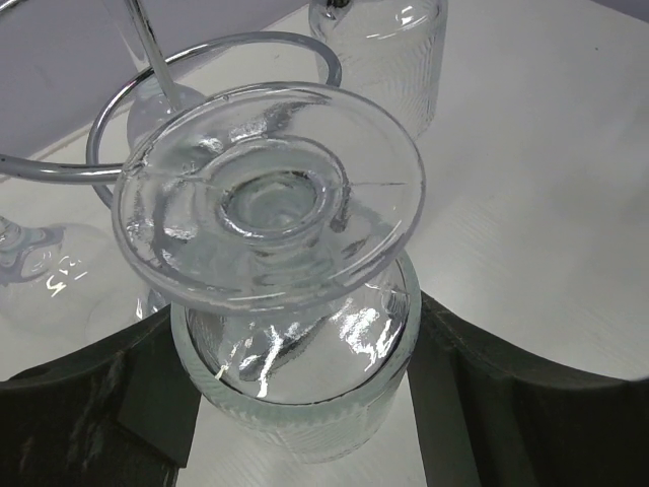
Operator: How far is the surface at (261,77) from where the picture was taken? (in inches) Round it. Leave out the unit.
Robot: 19
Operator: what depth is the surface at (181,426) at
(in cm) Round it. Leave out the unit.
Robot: 12
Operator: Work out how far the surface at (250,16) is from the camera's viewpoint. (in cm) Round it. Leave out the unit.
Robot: 53
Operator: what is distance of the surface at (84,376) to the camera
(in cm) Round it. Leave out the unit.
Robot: 8
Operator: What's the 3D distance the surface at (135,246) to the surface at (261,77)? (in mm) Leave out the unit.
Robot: 455
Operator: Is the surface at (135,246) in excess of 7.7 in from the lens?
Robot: no
